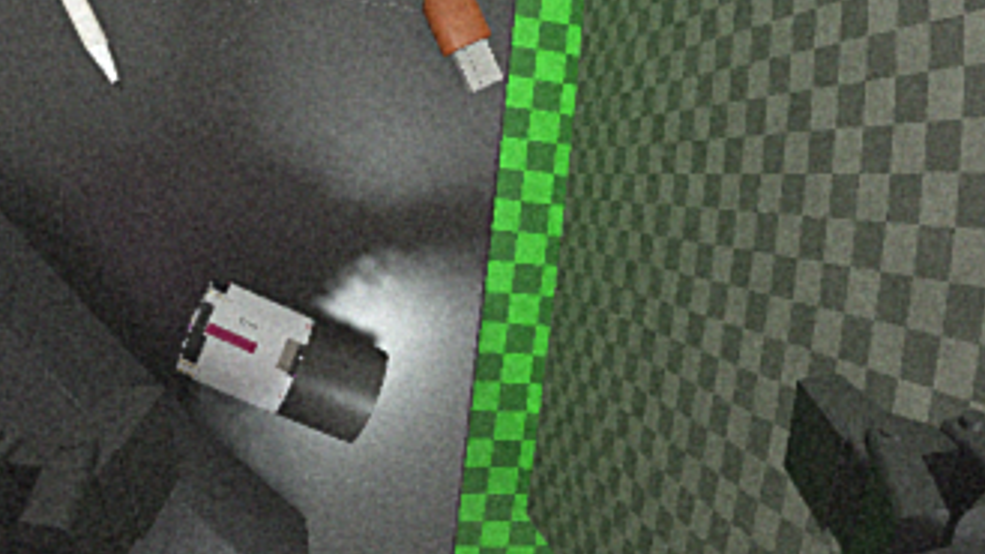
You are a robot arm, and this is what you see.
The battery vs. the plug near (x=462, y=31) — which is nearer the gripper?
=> The battery
